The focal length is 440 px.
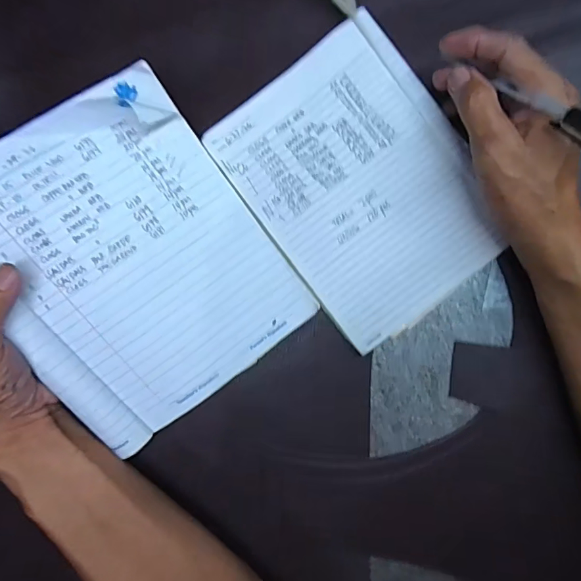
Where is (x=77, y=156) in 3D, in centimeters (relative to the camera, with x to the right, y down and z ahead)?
(-13.5, -8.6, 29.0)

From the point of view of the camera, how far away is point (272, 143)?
32.3 cm

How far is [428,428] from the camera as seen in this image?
1.074 ft

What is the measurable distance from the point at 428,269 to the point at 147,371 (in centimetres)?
21.6

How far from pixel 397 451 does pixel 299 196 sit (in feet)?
0.68

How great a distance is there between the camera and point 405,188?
31.3 centimetres

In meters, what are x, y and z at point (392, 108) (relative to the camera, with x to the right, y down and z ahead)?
(0.074, -0.130, 0.308)

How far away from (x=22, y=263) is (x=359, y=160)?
234 mm

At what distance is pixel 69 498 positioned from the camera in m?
0.30

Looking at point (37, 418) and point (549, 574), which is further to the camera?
point (549, 574)

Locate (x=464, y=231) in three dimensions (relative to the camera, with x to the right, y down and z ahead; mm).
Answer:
(126, -43, 307)

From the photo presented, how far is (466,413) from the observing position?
32.5cm

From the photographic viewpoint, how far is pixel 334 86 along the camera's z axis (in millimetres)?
313

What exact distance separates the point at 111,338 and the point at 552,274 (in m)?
0.29

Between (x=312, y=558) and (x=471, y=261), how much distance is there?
257 mm

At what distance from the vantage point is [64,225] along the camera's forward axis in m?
0.29

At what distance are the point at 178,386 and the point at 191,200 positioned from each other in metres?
0.13

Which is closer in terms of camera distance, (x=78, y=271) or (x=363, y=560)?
(x=78, y=271)

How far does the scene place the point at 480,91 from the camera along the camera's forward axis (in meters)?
0.25

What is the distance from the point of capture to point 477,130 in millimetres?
251
